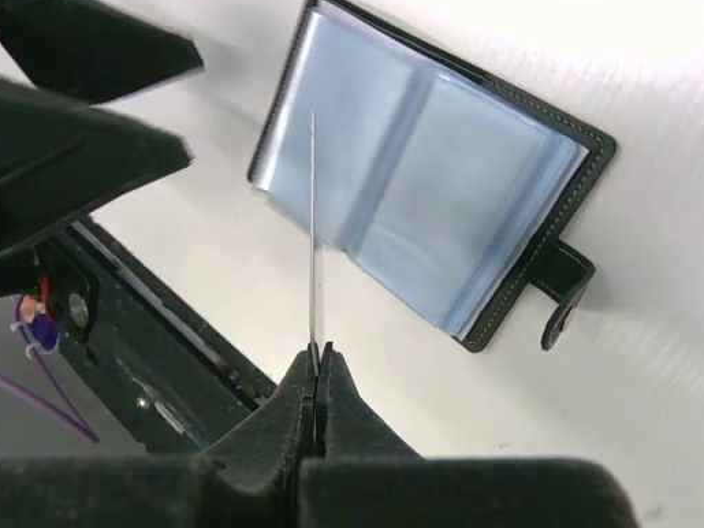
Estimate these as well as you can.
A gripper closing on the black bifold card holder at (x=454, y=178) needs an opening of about 10.0 cm.
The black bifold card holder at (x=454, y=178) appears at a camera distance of 21.8 cm.
